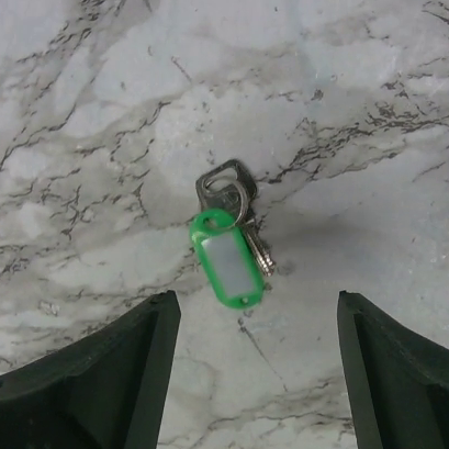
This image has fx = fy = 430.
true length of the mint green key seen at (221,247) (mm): 48
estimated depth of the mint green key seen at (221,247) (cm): 19
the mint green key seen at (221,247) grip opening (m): 0.02
